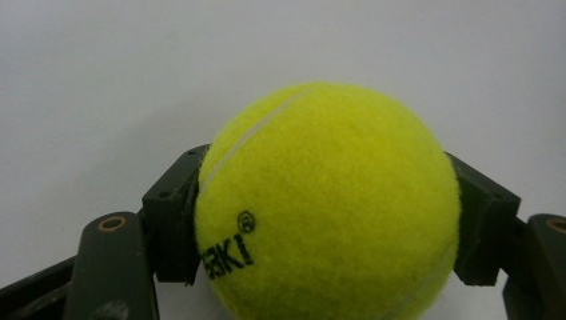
(1) How far does the tennis ball located at (327, 200) lie from the point of view of this shot?
Solution: 0.042 m
(2) what depth is the spot at (407, 43) at
Solution: 0.151 m
(3) Find the real distance, not the image one, between the tennis ball located at (327, 200) and the spot at (522, 268).
Solution: 0.060 m
